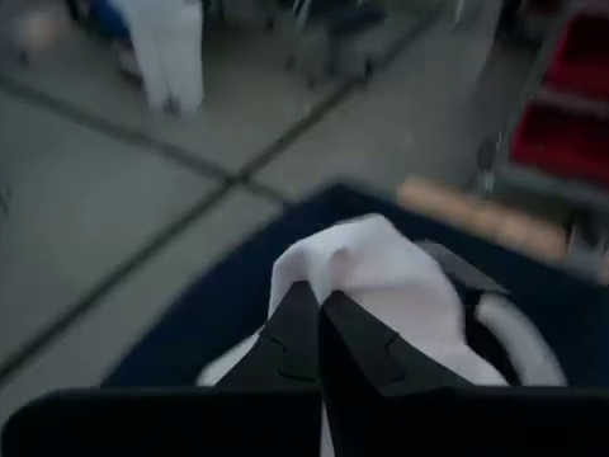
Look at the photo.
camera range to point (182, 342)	1.0 feet
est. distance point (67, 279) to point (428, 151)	6.8 feet
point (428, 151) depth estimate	8.4 feet
